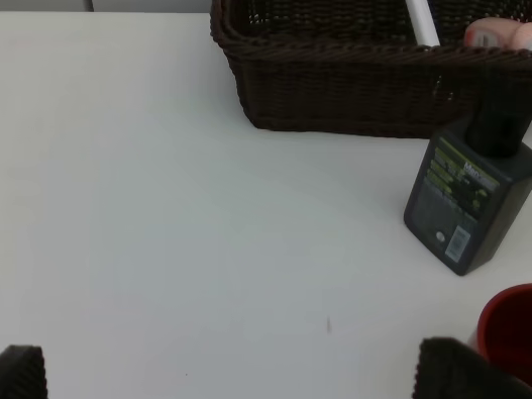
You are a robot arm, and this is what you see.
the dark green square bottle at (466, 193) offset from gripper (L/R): Right by 16 centimetres.
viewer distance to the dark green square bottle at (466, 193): 41 centimetres.
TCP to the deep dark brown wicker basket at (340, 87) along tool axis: 40 centimetres.
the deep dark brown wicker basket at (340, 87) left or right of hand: Right.
